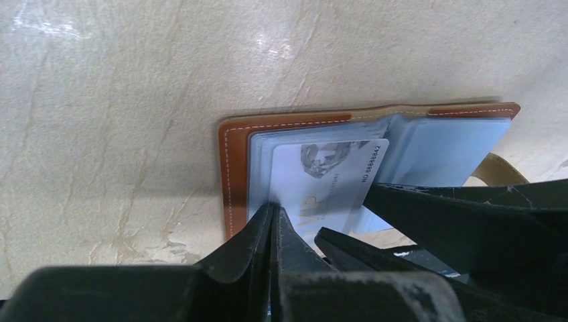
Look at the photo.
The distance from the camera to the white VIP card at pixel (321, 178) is 0.141 m.
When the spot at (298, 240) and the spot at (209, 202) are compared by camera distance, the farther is the spot at (209, 202).
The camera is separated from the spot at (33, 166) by 0.107 m.
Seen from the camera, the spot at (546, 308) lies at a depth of 0.110 m.
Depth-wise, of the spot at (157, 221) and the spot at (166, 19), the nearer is the spot at (166, 19).
